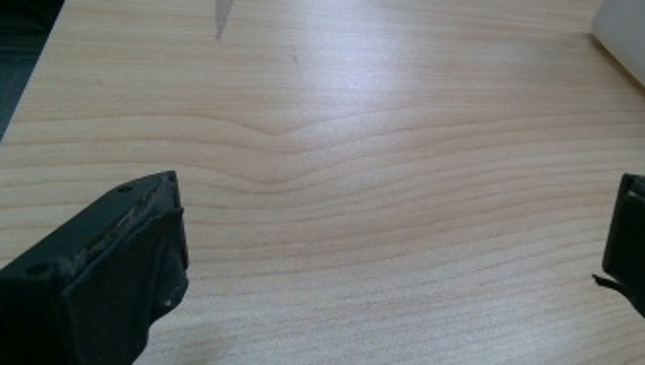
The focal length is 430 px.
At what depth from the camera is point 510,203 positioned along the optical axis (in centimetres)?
14.8

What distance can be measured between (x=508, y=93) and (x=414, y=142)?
6.4cm

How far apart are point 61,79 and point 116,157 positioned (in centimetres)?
4.7

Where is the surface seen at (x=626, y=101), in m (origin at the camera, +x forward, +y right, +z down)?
(0.201, 0.151, -0.041)

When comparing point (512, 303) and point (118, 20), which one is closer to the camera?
point (512, 303)

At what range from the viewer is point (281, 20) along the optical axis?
207 mm

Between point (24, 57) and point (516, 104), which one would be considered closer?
point (516, 104)

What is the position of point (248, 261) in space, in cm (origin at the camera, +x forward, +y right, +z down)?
(12.3, -2.1, 2.3)

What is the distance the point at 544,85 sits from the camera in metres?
0.200

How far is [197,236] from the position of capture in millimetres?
126

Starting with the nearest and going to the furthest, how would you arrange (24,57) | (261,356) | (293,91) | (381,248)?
1. (261,356)
2. (381,248)
3. (293,91)
4. (24,57)

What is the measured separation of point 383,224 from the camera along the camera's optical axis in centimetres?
13.6

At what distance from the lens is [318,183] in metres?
0.144

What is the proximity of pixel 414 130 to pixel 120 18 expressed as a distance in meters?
0.138

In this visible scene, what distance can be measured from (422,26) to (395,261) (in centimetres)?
14.5

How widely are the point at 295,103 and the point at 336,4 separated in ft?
0.280

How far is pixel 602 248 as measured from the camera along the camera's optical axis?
140mm

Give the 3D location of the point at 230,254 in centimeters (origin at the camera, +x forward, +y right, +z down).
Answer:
(12.3, -2.6, 2.0)

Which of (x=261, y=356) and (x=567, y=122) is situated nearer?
(x=261, y=356)

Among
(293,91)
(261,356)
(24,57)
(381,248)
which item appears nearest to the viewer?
(261,356)

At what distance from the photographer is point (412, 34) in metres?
0.215

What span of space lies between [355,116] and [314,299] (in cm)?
7.9

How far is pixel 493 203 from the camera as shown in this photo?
0.147 meters
